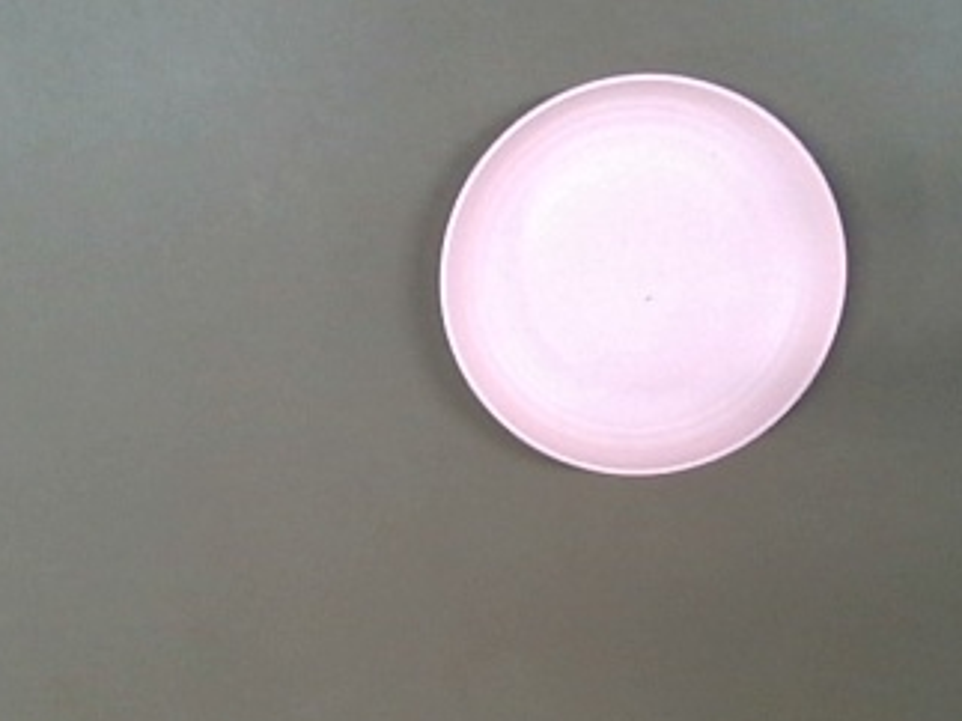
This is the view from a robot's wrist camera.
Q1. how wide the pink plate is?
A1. 19.8 cm

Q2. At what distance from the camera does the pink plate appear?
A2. 58.6 cm

